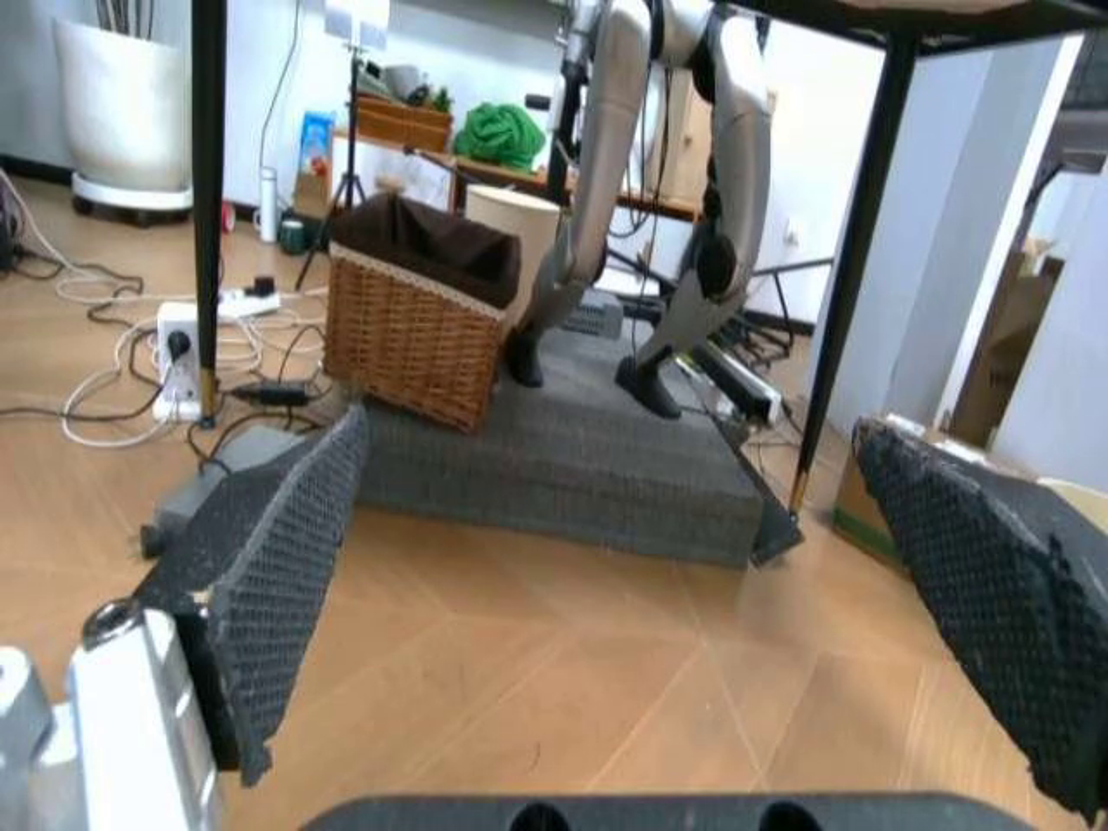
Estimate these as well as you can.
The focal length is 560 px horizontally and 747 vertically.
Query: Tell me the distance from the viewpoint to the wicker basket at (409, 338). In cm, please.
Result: 97.7 cm
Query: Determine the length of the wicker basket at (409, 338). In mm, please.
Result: 297 mm
